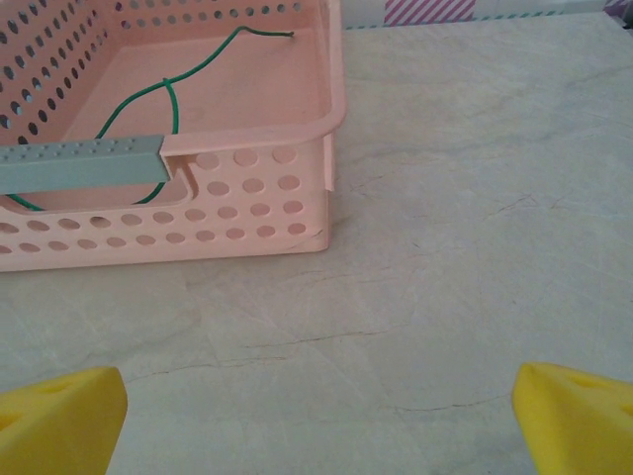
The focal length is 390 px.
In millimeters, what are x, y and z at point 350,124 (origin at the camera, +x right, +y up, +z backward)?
(27, 80, -272)

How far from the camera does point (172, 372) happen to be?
0.17 metres

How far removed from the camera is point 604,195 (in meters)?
0.21

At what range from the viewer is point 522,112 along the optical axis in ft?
0.87

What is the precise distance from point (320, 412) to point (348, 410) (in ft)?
0.04

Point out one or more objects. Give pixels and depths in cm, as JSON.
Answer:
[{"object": "baskets", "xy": [257, 134], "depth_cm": 13.2}]

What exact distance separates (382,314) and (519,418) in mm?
87

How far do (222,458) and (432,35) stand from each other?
0.36 meters

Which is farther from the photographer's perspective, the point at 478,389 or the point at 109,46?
the point at 109,46

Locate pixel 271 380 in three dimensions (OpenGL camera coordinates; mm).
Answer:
(-17, -59, -162)

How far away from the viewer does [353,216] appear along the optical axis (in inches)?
8.54

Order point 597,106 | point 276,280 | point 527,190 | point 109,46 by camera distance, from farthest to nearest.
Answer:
point 109,46 > point 597,106 > point 527,190 > point 276,280

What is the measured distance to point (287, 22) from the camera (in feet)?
1.18

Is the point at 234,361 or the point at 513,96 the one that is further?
the point at 513,96

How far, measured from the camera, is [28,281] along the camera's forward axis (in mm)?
206

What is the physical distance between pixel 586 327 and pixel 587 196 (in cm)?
8.4

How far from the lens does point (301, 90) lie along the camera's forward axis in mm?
297

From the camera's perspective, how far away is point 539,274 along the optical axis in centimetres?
18.3
